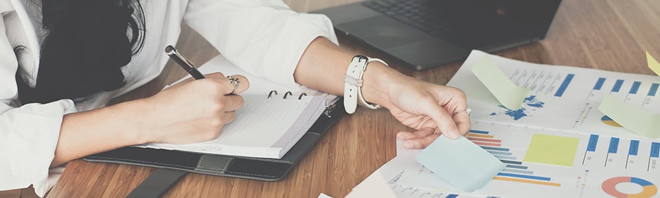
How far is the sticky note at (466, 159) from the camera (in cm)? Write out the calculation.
Endpoints: (432, 142), (489, 181)
Actual span: about 8.9 cm
Span in the image = sqrt((489 - 432)^2 + (181 - 142)^2) = 69 px
Focal length: about 670 px
Depth = focal length * actual span / span in the image = 670 * 8.9 / 69 = 86.4 cm
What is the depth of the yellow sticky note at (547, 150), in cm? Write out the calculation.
Endpoints: (528, 147), (576, 152)
Actual span: about 6.5 cm
Span in the image = sqrt((576 - 528)^2 + (152 - 147)^2) = 48 px
Depth = focal length * actual span / span in the image = 670 * 6.5 / 48 = 90.7 cm
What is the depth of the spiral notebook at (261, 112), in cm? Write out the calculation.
Endpoints: (136, 146), (338, 99)
Actual span: about 30.0 cm
Span in the image = sqrt((338 - 136)^2 + (146 - 99)^2) = 207 px
Depth = focal length * actual span / span in the image = 670 * 30.0 / 207 = 97.1 cm
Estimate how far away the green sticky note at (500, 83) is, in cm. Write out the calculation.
Endpoints: (474, 63), (523, 103)
Actual span: about 10.0 cm
Span in the image = sqrt((523 - 474)^2 + (103 - 63)^2) = 63 px
Depth = focal length * actual span / span in the image = 670 * 10.0 / 63 = 106.3 cm
